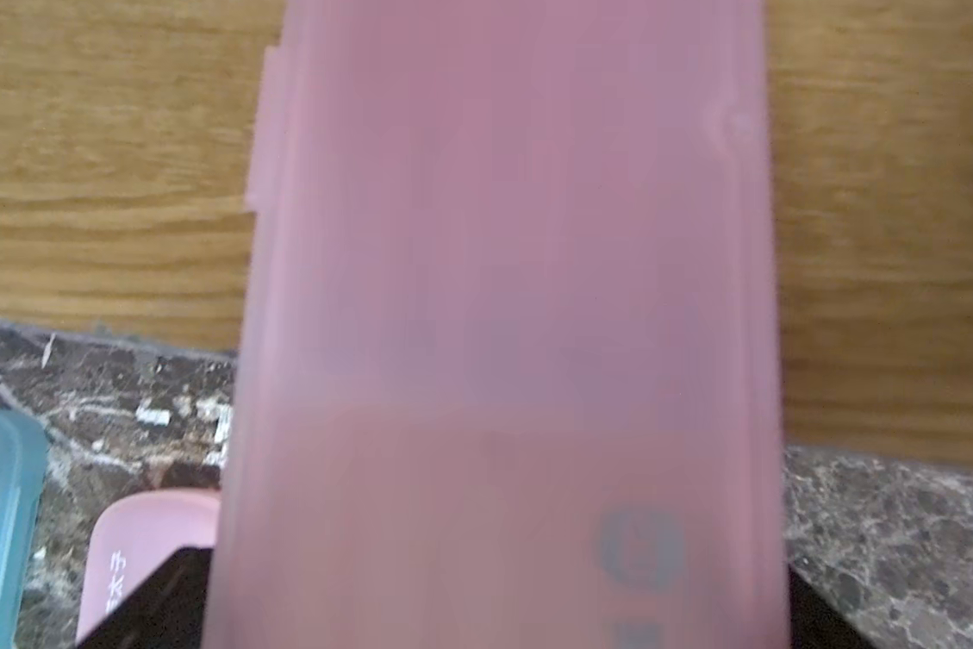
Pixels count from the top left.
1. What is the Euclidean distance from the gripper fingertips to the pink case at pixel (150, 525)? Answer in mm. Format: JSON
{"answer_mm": 219}
